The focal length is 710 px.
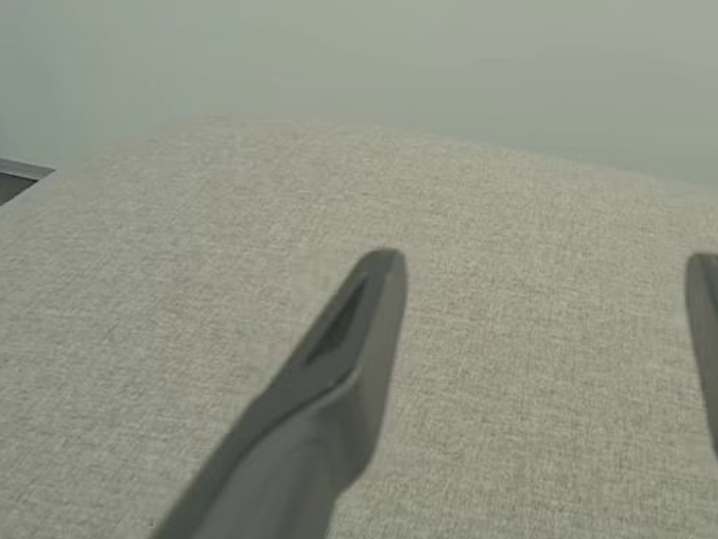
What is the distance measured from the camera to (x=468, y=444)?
8.95 inches

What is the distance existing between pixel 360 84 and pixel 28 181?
19.07 inches

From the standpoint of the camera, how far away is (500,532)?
202 mm

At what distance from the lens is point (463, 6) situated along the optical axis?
666 millimetres

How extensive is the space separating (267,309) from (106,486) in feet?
0.281

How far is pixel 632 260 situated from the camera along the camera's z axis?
0.306m

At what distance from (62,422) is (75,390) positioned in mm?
14

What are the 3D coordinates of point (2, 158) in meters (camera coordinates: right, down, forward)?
(-0.437, -0.142, 0.989)

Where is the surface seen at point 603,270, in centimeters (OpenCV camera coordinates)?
(10.8, 0.1, 30.0)

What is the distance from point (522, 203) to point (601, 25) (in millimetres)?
367

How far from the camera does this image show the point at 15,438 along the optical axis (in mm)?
246

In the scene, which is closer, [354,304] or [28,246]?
[354,304]

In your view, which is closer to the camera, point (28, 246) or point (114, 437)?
point (114, 437)

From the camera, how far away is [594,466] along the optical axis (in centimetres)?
21.6

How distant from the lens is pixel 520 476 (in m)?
0.216

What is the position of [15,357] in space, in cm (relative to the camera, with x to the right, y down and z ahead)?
(-11.7, 3.0, 27.7)

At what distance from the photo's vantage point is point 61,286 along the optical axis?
31.0 centimetres

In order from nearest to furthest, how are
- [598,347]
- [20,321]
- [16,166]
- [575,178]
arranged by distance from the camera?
[598,347] → [20,321] → [575,178] → [16,166]

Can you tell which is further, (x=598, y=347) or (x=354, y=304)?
(x=598, y=347)

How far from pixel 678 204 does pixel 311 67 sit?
493 mm

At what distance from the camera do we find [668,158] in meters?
0.672

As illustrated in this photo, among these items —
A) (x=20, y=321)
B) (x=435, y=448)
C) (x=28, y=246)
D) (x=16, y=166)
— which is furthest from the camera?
(x=16, y=166)

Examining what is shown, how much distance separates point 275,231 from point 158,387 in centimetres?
9.9
